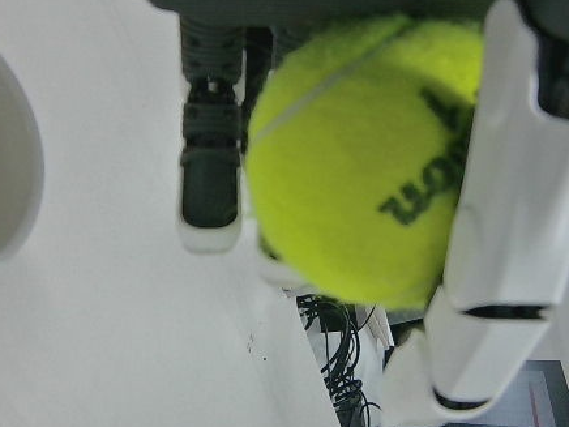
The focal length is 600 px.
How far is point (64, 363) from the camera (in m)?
0.354
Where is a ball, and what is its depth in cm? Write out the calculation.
Pixel: (359, 137)
Endpoints: (331, 293), (379, 18)
Size in pixels = √((379 − 331)² + (293 − 18)²) = 279 px
True size ≈ 5.2 cm
Depth = focal length × true size ÷ size in pixels = 600 × 5.2 ÷ 279 = 11.2 cm
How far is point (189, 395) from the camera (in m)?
0.479
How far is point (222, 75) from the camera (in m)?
0.143
